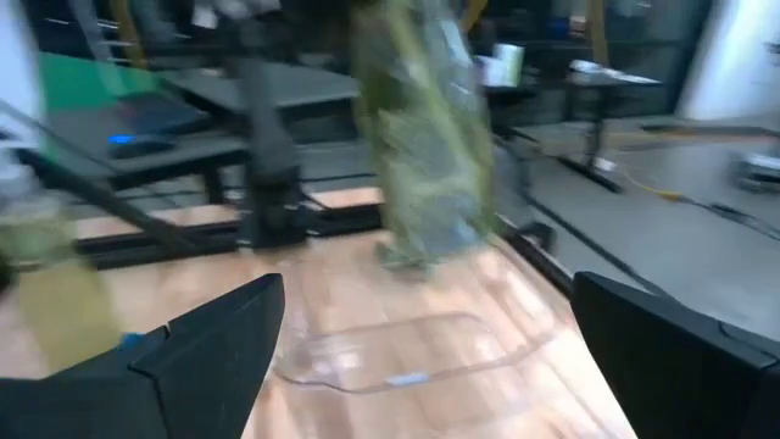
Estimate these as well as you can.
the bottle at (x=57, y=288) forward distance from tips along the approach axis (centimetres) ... 21.7
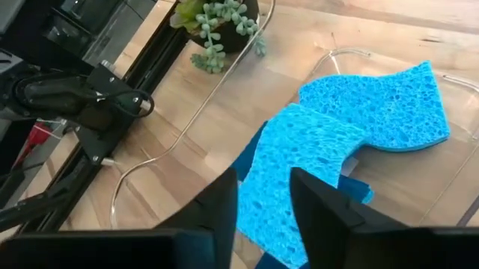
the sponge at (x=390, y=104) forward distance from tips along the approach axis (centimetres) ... 8.7
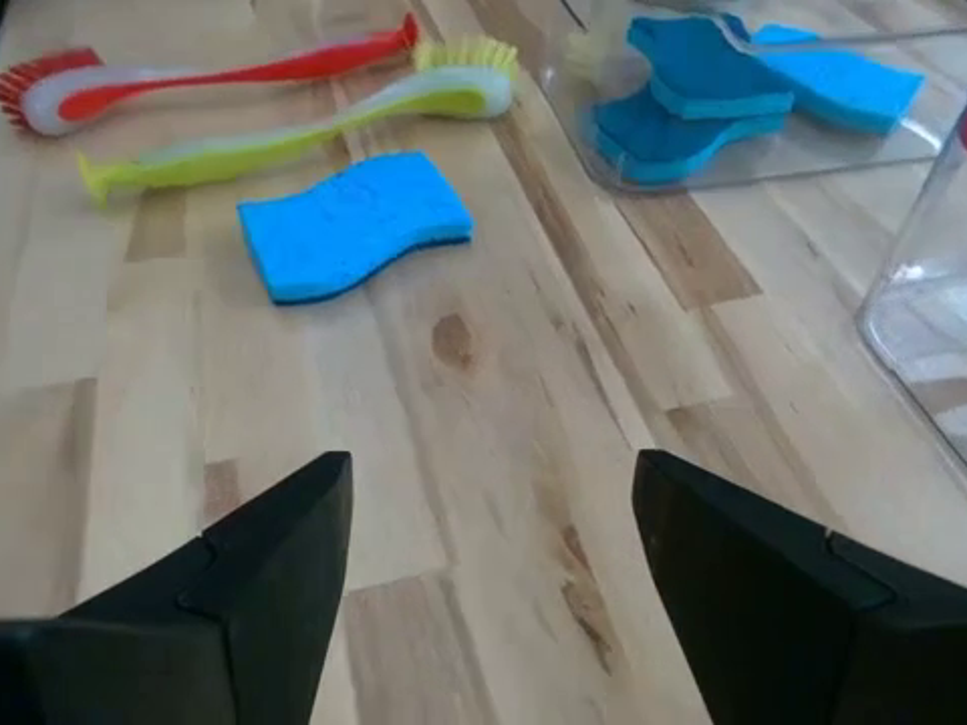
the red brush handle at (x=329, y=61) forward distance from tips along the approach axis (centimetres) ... 36.5
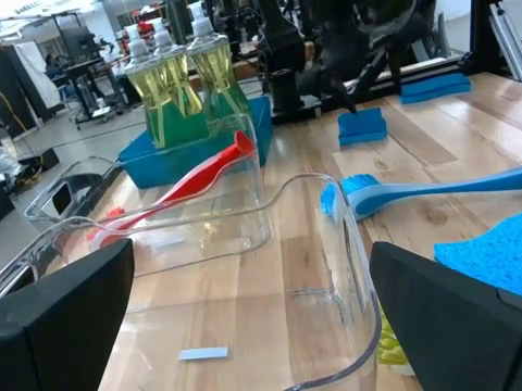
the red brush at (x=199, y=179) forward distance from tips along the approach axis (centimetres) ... 25.2
